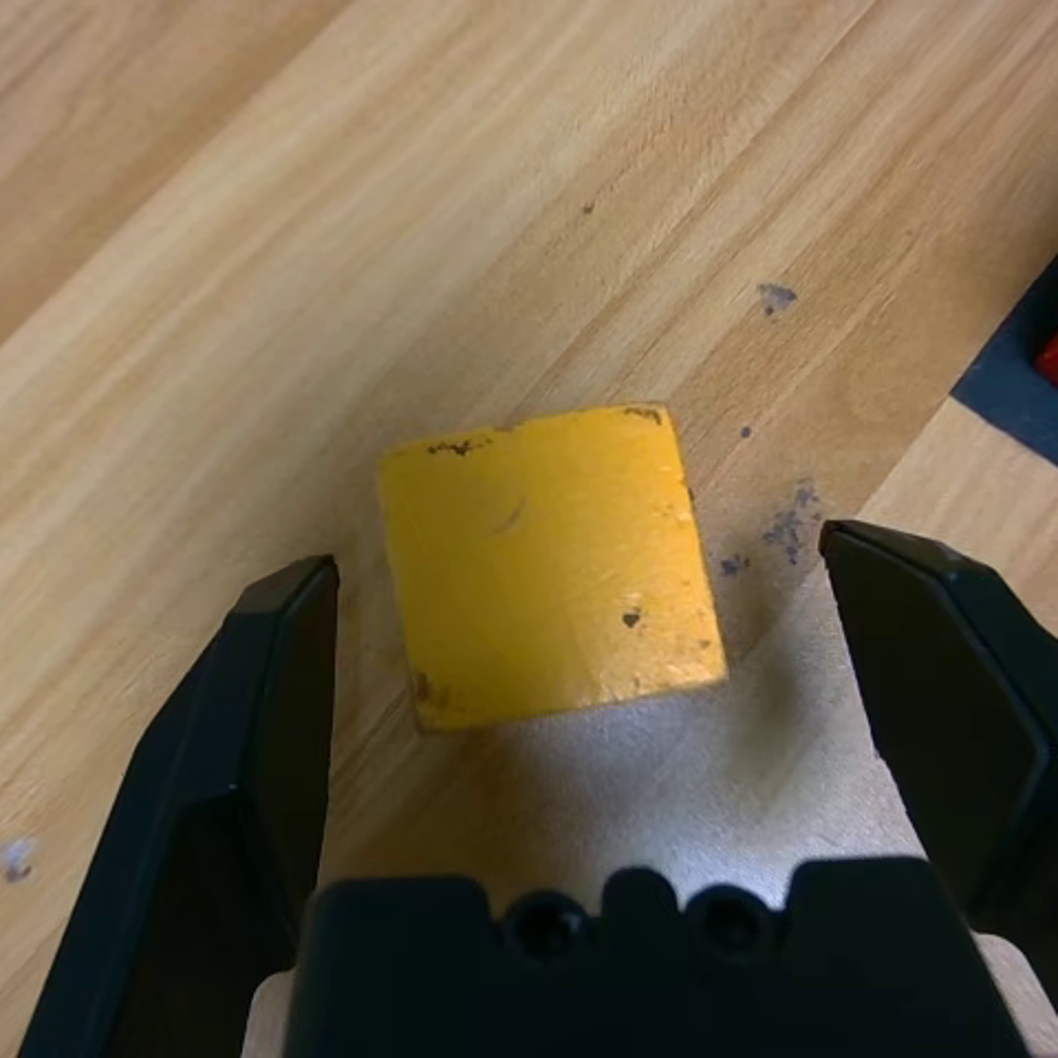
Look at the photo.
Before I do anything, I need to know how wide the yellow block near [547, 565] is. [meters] About 0.038 meters, judging by the image.
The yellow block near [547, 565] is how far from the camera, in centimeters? 10.9 centimeters from the camera.
